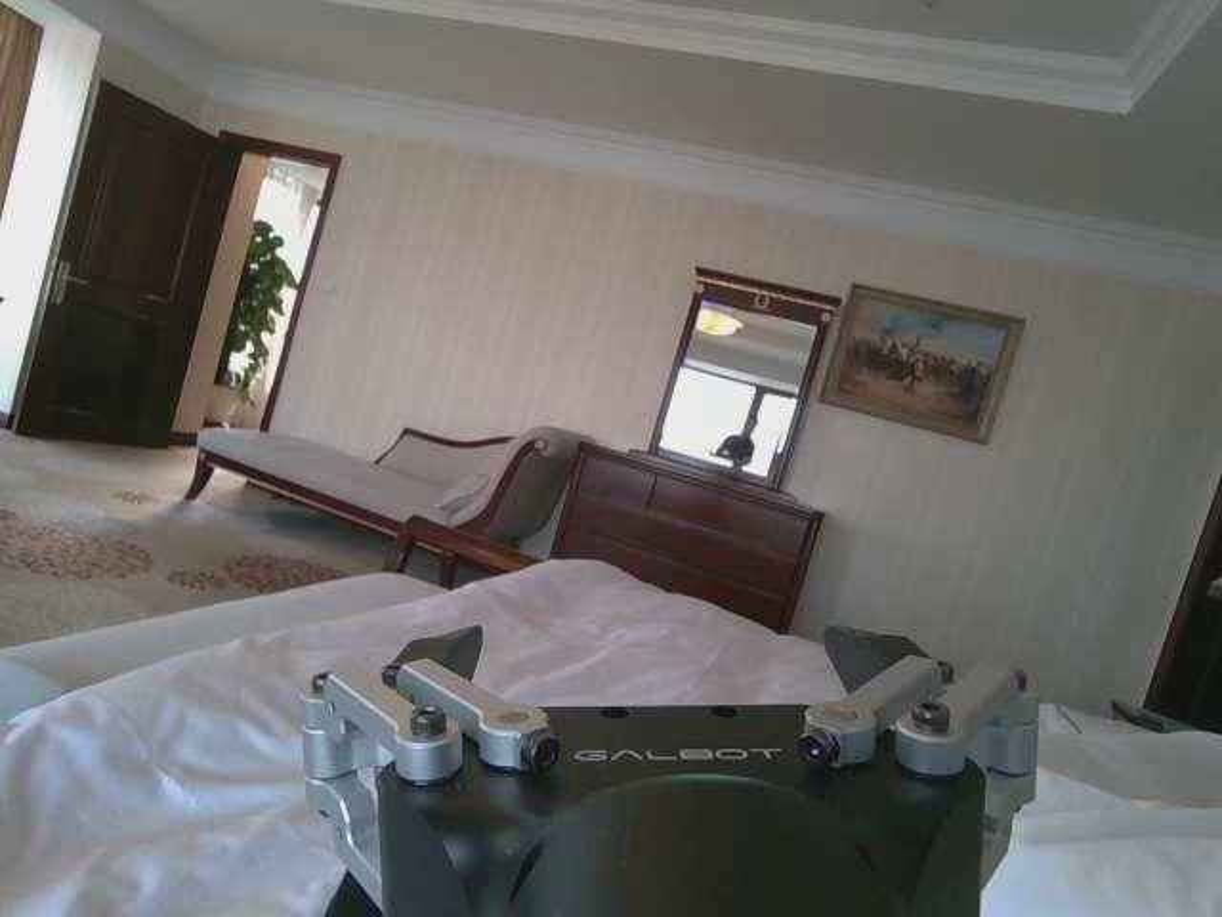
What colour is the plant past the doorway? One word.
Green
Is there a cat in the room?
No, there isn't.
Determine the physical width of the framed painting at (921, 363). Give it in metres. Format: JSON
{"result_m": 0.78}
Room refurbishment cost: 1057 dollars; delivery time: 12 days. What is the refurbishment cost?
1057 dollars
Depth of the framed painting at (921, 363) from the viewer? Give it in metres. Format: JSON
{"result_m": 3.54}
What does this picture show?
A robot gripper is held over a bed with white sheets in a room with a chaise longue, a dresser, a mirror and a painting.
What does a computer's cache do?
It keeps frequently used data close at hand so it can be accessed faster.
